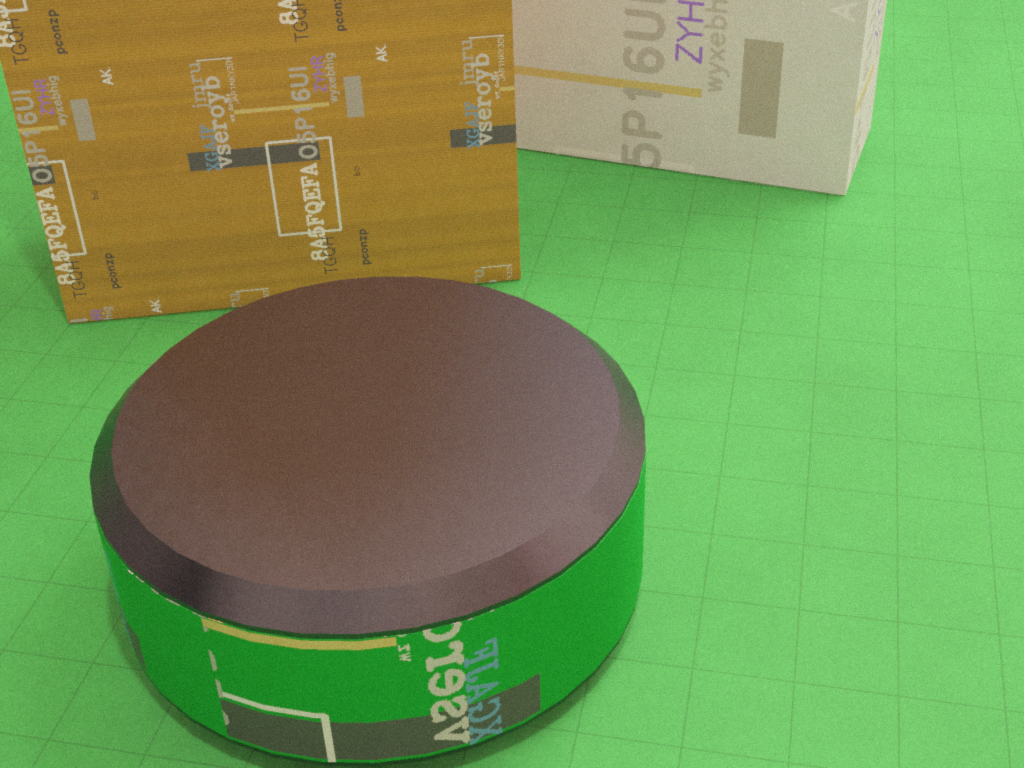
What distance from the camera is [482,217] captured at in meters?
0.30

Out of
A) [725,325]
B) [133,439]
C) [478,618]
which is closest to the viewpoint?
[478,618]

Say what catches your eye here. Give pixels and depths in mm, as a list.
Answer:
- can [374,518]: 201 mm

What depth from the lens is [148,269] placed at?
29.9cm

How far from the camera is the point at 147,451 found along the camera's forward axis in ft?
0.70

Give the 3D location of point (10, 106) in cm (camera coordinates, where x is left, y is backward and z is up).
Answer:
(13.6, -39.2, 7.5)

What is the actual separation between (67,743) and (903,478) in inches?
5.79

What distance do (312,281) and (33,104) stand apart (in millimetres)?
66

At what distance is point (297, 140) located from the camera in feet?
0.94

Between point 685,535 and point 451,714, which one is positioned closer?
point 451,714

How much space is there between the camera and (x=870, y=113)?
0.36 metres

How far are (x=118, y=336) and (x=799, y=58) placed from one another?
161 millimetres

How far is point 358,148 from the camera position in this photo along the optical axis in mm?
289

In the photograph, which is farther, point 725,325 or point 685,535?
point 725,325

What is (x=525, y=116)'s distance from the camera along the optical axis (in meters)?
0.35

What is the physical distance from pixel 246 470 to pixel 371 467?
0.02 metres

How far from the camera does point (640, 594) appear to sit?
236 mm

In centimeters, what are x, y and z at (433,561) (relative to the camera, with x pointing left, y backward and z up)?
(1.1, -19.3, -2.4)
